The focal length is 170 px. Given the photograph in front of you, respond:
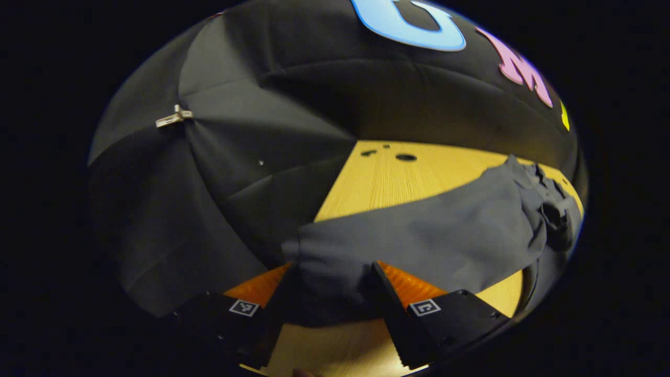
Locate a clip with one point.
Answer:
[172, 118]

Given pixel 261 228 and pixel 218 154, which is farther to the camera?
pixel 261 228

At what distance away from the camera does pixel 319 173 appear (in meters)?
0.531

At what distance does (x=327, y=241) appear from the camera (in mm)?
166

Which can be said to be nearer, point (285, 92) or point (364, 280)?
point (364, 280)

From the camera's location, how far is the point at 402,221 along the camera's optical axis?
0.187m

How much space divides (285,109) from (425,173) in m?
0.412

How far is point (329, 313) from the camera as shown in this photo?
0.324 feet

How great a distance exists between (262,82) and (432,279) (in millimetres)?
580

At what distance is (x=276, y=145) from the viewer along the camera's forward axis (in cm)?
45.6

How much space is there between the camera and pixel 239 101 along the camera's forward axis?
0.346m

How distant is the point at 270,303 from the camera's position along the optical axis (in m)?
0.068

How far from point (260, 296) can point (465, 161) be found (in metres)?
0.497

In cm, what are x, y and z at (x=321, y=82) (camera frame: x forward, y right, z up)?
(35.1, -3.5, 32.4)

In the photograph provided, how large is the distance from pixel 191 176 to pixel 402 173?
507 millimetres

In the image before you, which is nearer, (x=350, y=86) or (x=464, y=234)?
(x=464, y=234)

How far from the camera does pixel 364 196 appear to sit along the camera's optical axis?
0.881 feet

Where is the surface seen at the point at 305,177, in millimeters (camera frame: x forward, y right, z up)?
(522, -92, 51)
